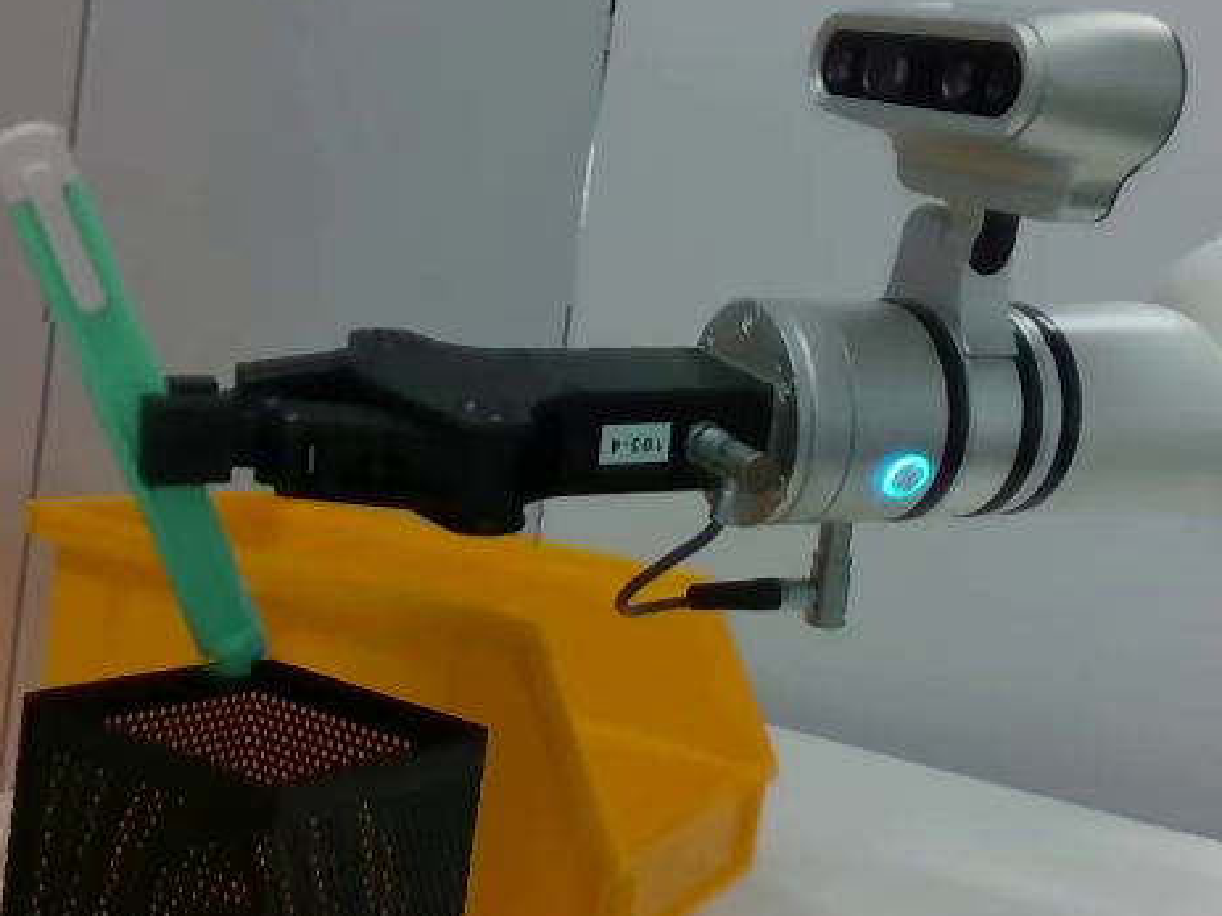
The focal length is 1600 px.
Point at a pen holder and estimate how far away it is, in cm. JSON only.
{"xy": [238, 851], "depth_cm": 30.8}
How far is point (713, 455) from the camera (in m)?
0.388
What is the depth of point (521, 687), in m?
0.444
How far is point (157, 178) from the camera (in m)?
0.618
